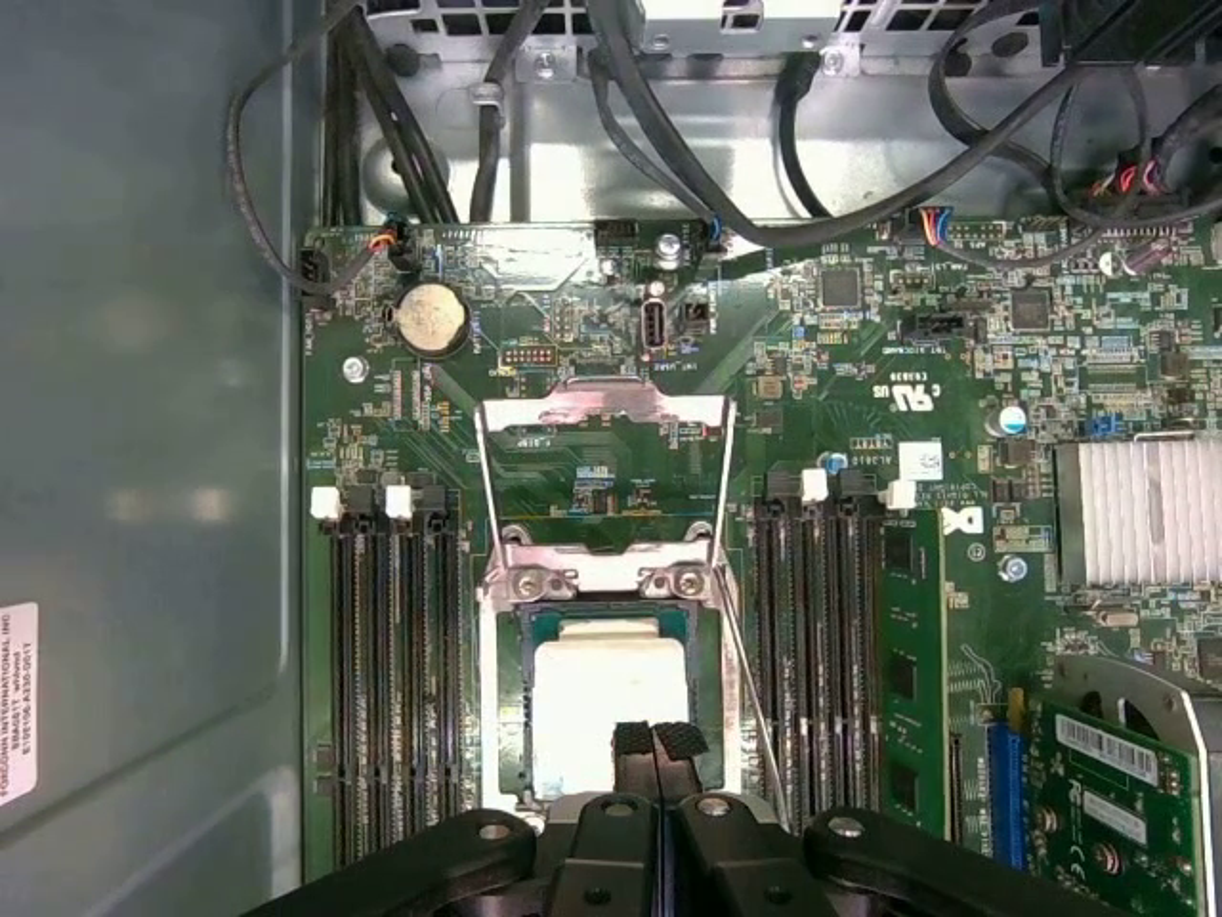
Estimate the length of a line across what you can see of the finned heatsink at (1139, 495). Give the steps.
True size ≈ 4.1 cm
Opposite edges: (1138, 442), (1142, 583)
Size in the image = √((1142 − 1138)² + (583 − 442)²) = 141 px
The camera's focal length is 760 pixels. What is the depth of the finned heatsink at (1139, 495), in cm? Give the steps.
Distance from the camera = focal length × true size ÷ size in the image = 760 × 4.1 ÷ 141 = 22.1 cm
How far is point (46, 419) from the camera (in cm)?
12.4
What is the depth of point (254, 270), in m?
0.202
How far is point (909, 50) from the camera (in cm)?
24.7
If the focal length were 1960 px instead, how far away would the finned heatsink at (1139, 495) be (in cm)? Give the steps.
Distance from the camera = focal length × true size ÷ size in the image = 1960 × 4.1 ÷ 141 = 57.0 cm
